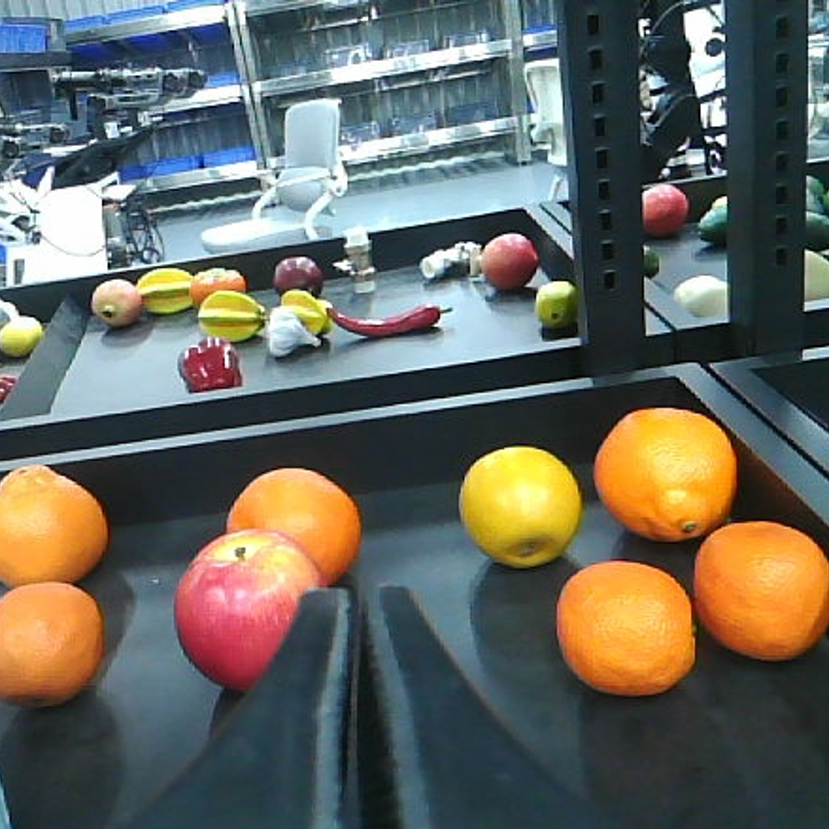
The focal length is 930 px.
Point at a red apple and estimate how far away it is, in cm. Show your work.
Pixel: (242, 586)
Endpoints: (196, 665), (280, 535)
Size in the image = √((280 − 196)² + (665 − 535)²) = 155 px
Actual size ≈ 9.3 cm
Distance from the camera = focal length × actual size / size in the image = 930 × 9.3 / 155 = 55.8 cm
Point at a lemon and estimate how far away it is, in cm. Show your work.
Pixel: (518, 499)
Endpoints: (459, 507), (582, 507)
Size in the image = 582 − 459 = 123 px
Actual size ≈ 8.5 cm
Distance from the camera = focal length × actual size / size in the image = 930 × 8.5 / 123 = 64.3 cm
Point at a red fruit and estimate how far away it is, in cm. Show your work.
Pixel: (665, 206)
Endpoints: (665, 184), (665, 236)
Size in the image = 236 − 184 = 52 px
Actual size ≈ 8.1 cm
Distance from the camera = focal length × actual size / size in the image = 930 × 8.1 / 52 = 144.9 cm
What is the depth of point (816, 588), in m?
0.508
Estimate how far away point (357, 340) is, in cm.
123.8
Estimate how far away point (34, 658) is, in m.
0.567
